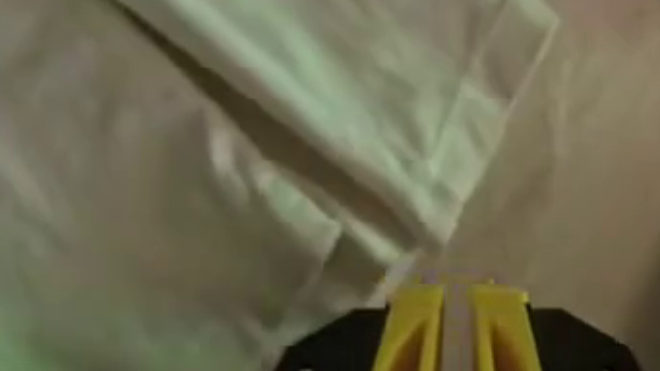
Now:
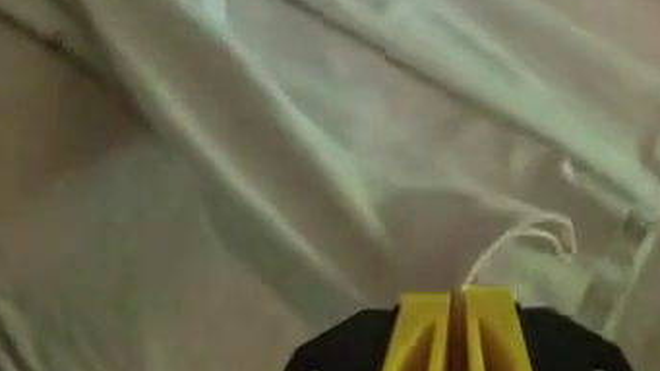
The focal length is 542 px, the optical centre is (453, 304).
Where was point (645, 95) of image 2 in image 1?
out of view
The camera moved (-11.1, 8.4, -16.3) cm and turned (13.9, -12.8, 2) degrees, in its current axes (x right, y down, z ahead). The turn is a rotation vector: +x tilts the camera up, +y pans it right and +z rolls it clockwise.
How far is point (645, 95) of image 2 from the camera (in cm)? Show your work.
Same point in image 1: out of view, so can't triangulate
Depth by eye ≈ 39.8 cm
